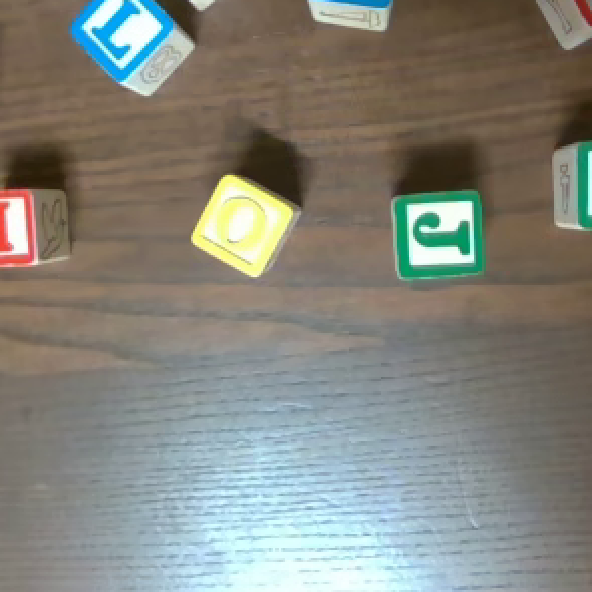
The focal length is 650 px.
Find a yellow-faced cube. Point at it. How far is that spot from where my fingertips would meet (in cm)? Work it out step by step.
Where the fingertips would meet: pixel (277, 514), depth ≈ 9.5 cm
Yellow-faced cube: pixel (247, 219), depth ≈ 24.0 cm
Ahead = object depth − fingertip depth = 24.0 − 9.5 = 14.5 cm
Right of the fingertips ≈ -1.1 cm
Down from the fingertips ≈ -5.5 cm
Straight-line distance = √(ahead² + right² + down²) = √(14.5² + (-1.1)² + (-5.5)²) = 15.5 cm
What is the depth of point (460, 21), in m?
0.252
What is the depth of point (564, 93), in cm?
25.0
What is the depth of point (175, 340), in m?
0.281
